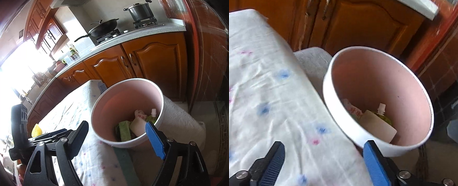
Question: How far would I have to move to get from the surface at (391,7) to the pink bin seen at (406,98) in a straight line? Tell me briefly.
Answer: Looks like 452 mm.

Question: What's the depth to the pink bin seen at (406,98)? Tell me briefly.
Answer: Maybe 334 mm.

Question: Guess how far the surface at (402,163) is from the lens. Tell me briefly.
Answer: Close to 447 mm.

